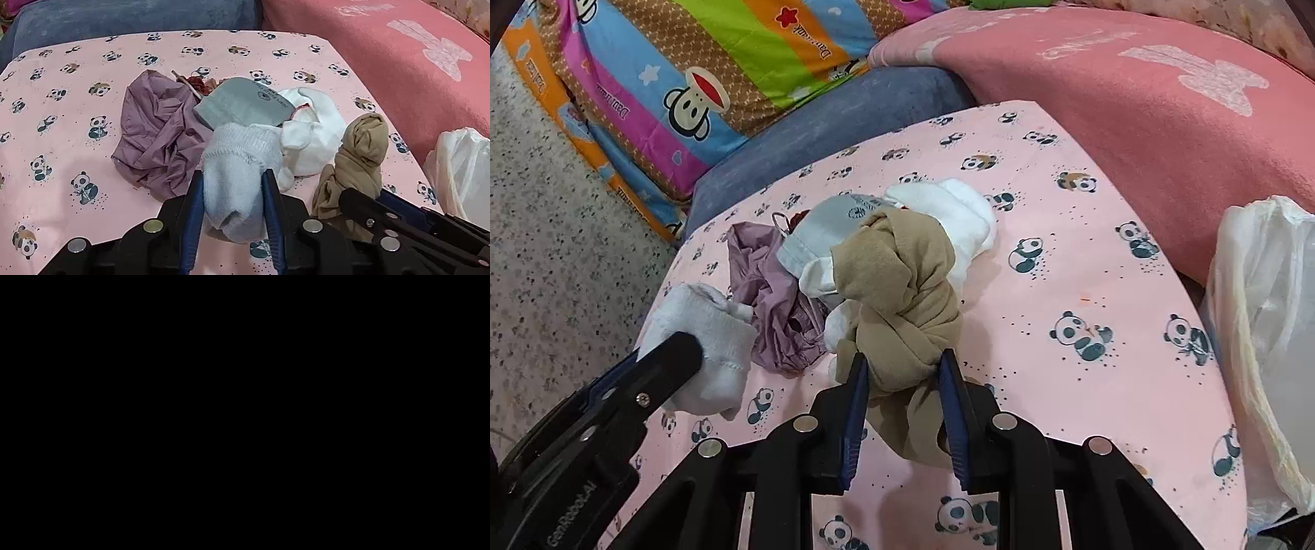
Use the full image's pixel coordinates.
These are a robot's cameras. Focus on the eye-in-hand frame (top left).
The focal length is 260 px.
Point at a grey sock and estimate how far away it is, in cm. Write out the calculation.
Location: (246, 101)
Edges: (196, 104), (287, 100)
Size in pixels = √((287 - 196)² + (104 - 100)²) = 91 px
Real size ≈ 9.3 cm
Depth = focal length × real size / size in pixels = 260 × 9.3 / 91 = 26.6 cm
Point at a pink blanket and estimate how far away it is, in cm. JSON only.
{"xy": [376, 25], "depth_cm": 47.1}
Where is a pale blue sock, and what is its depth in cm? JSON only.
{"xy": [241, 147], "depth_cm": 11.7}
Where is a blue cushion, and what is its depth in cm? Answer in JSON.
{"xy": [137, 5], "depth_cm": 58.3}
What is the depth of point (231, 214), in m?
0.109
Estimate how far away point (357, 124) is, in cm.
16.6
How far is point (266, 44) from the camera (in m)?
0.440
